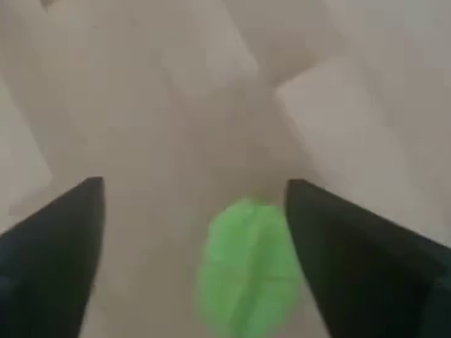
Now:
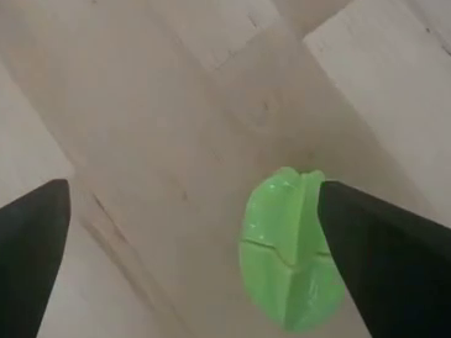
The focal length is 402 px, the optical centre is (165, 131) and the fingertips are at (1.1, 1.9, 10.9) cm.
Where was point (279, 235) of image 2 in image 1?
[236, 258]
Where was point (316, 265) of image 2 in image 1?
[263, 290]
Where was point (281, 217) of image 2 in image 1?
[239, 241]
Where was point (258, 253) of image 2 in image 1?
[217, 270]
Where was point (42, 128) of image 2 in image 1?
[26, 135]
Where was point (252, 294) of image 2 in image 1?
[206, 307]
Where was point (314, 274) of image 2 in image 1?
[261, 297]
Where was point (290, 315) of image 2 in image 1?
[238, 330]
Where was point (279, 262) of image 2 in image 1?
[233, 281]
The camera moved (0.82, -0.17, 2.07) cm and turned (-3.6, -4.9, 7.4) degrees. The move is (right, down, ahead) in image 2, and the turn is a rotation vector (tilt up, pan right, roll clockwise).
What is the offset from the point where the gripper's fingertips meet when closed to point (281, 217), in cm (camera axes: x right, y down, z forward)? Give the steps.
In image 1: (239, 241)
Lens distortion: small
Corrected for the turn = (239, 241) rotated by (3.6, 4.9, -7.4) degrees = (286, 204)
Parallax in y = 204 - 217 = -13 px
Pixels from centre = 204 - 131 = 73 px
Depth = (focal length × move down - pixels from centre × move ahead) / parallax = (402 × (-0.17) - 73 × 2.07) / (-13) = (-68.34 - 151.11) / (-13) = -219.45 / (-13) = 16.9 cm
Right of the camera = (x - centre x) × depth / focal length = (281 - 165) × 16.9 / 402 = 4.9 cm
Down from the camera = (y - centre y) × depth / focal length = (217 - 131) × 16.9 / 402 = 3.6 cm
From the fingertips = (right, down, depth) - fingertips = (4.9, 3.6, 16.9) - (1.1, 1.9, 10.9) = (3.8, 1.7, 6.0) cm
Would closing now pinch that exact spot? no
